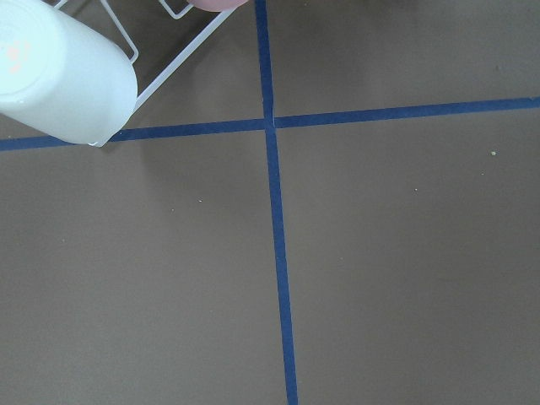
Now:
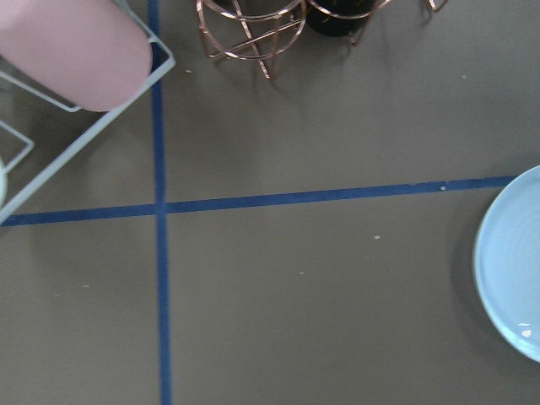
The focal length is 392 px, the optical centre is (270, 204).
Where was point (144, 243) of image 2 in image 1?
[253, 159]
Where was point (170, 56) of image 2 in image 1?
out of view
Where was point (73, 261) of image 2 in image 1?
[183, 176]
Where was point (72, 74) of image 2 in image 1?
out of view
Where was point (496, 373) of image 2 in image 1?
out of view
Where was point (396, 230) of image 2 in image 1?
[513, 146]
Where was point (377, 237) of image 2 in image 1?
[494, 153]
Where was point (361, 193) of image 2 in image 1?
[477, 107]
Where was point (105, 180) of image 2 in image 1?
[212, 93]
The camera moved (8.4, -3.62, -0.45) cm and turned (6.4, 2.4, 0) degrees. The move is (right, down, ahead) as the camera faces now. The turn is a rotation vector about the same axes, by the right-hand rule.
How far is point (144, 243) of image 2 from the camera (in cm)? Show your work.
In image 1: (253, 159)
Lens distortion: small
Corrected for the turn = (253, 159) rotated by (-6.4, -2.4, 0) degrees = (237, 203)
Shift in x = 237 - 144 = 93 px
Pixels from centre = 237 - 270 = -33 px
Depth = (focal length × move right - pixels from centre × move ahead) / shift = (392 × 8.4 - (-33) × (-0.45)) / 93 = (3292.8 - 14.85) / 93 = 3277.95 / 93 = 35.2 cm
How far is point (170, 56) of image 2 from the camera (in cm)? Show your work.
In image 1: out of view, so can't triangulate
Depth ≈ 36.0 cm
